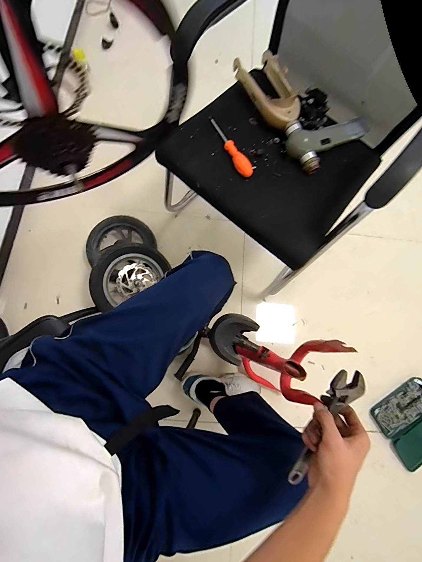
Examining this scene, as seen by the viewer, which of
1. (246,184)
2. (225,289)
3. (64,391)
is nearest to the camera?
(64,391)

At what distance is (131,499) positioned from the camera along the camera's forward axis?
1.303ft

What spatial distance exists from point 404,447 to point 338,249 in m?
0.761

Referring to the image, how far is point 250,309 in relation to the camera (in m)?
1.029

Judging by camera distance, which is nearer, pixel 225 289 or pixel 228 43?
pixel 225 289

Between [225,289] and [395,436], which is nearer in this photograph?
[225,289]

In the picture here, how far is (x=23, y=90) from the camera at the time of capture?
10.83 inches

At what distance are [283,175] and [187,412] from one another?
31.60 inches

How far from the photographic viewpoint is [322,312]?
1034mm

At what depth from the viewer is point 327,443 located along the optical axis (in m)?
0.331

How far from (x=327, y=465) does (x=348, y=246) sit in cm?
97.5

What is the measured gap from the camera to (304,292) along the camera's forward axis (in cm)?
104.9

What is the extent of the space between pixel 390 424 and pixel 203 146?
1129 millimetres

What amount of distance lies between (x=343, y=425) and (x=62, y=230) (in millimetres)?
1130

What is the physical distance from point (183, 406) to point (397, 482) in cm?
80.7

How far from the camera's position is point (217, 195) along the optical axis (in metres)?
0.612

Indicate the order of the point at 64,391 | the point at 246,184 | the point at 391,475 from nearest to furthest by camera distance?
the point at 64,391 → the point at 246,184 → the point at 391,475

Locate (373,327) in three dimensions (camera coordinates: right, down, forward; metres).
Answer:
(0.650, 0.186, 1.017)

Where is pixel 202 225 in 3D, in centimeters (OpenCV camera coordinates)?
(-3.5, -23.9, 109.3)

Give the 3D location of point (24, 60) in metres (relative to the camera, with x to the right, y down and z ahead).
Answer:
(-0.184, -0.219, 0.252)

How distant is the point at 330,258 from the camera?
1074 mm

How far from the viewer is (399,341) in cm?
100.7

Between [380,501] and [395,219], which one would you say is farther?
[395,219]
